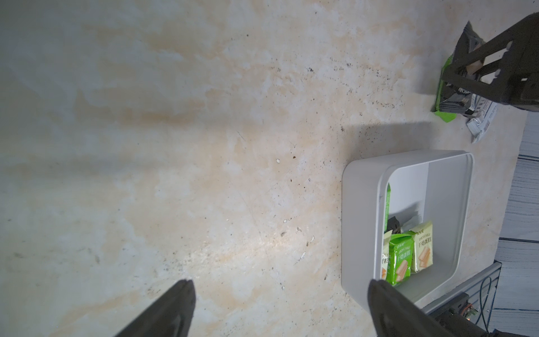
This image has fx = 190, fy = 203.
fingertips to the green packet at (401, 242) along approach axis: 0.127 metres
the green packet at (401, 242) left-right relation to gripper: Right
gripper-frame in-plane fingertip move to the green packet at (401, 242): Right 0.177 metres, down 0.109 metres
